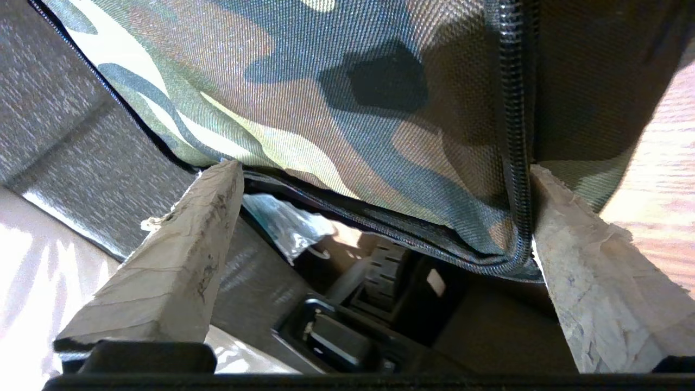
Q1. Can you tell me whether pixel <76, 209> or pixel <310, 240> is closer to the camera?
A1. pixel <76, 209>

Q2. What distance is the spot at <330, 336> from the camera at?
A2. 463 millimetres

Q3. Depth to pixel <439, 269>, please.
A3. 499 millimetres

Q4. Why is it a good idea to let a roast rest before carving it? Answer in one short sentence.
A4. Resting helps the meat keep more of its juices when it is cut.

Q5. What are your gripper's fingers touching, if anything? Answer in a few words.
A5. The edge of the zippered fabric bag

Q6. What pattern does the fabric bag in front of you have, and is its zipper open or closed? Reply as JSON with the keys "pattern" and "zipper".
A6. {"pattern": "camouflage", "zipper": "open"}

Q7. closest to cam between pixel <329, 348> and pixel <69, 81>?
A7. pixel <329, 348>

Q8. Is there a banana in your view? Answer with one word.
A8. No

